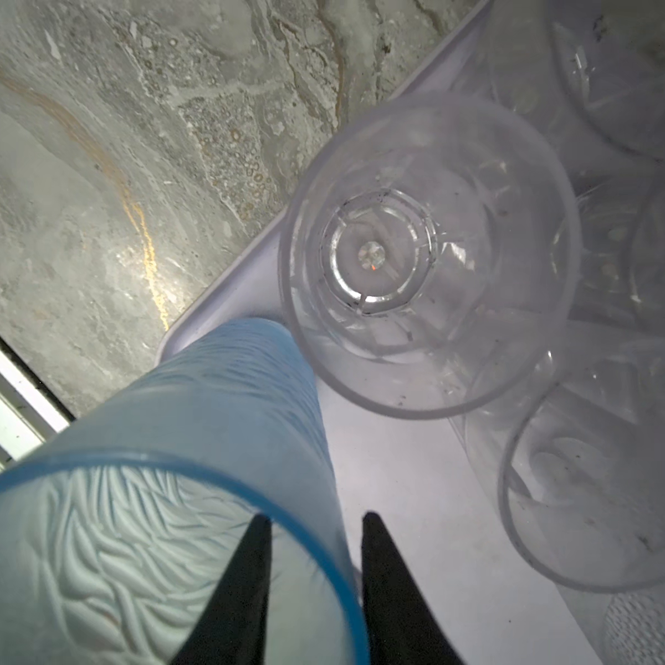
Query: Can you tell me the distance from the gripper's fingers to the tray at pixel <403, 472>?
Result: approx. 0.131 meters
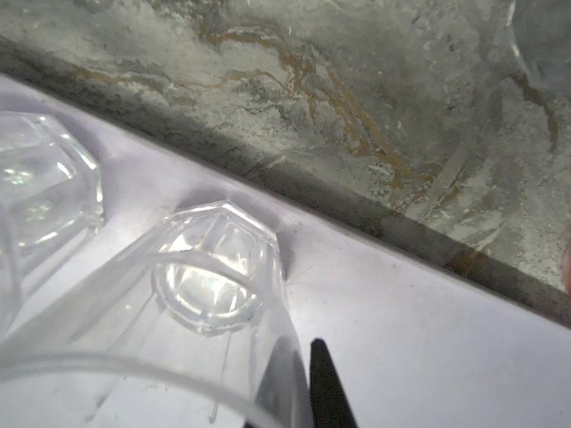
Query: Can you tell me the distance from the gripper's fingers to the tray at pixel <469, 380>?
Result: approx. 0.124 meters
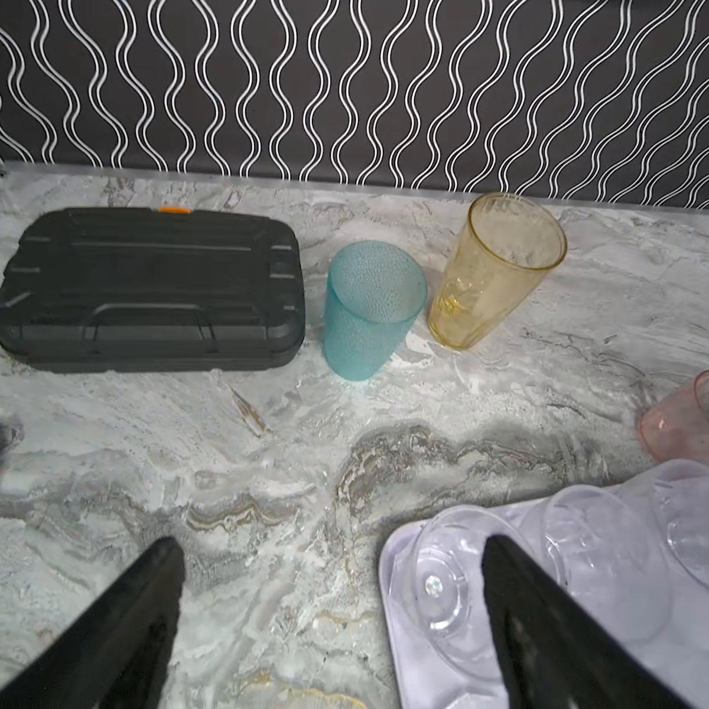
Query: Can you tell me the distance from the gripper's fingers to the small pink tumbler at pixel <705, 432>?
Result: approx. 0.389 meters
